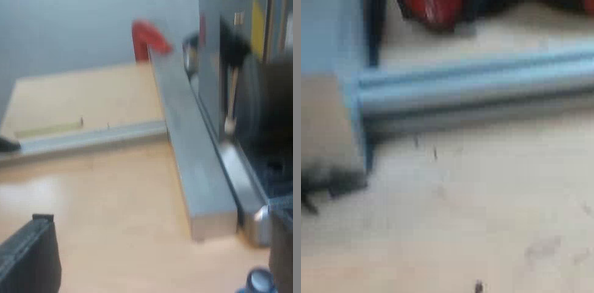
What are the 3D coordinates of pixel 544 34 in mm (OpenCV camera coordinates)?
(66, -76, 633)

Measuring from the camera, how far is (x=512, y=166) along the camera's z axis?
1.777 feet

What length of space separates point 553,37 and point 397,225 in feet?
0.626

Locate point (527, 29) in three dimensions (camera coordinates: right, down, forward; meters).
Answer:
(0.055, -0.080, 0.641)

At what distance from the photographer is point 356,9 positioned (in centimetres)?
59.7

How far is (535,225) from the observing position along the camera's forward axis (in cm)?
50.2

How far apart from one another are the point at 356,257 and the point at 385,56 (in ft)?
0.600

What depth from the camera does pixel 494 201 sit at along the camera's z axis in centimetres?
52.1

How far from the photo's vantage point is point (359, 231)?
51.8 cm

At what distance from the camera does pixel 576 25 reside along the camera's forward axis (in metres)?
0.637

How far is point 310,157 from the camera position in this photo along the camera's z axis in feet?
1.751

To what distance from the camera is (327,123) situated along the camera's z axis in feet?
1.705

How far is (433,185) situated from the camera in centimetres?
53.7

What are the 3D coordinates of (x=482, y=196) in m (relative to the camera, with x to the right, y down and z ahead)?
(0.020, 0.028, 0.525)
